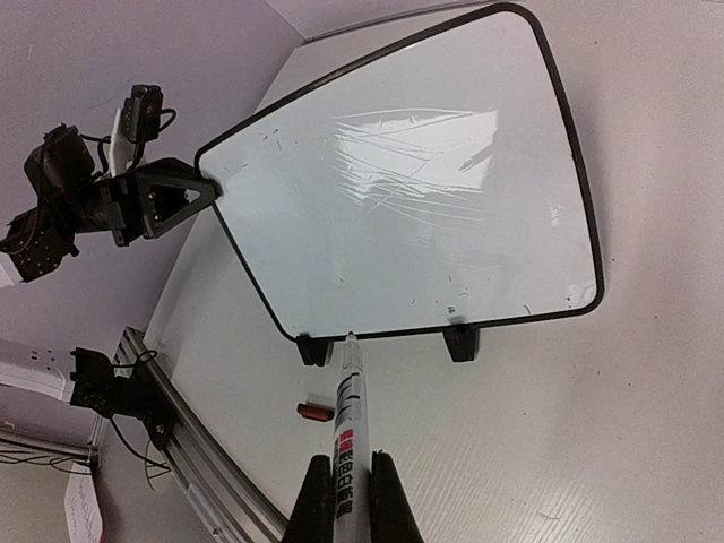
Q: Under 79 millimeters from the camera, the white marker at pixel column 347, row 408?
A: no
Q: the depth at the cap at pixel column 315, row 413?
A: approximately 373 millimeters
Q: The cap at pixel column 315, row 413 from the white marker at pixel column 347, row 408, distance?
A: approximately 279 millimeters
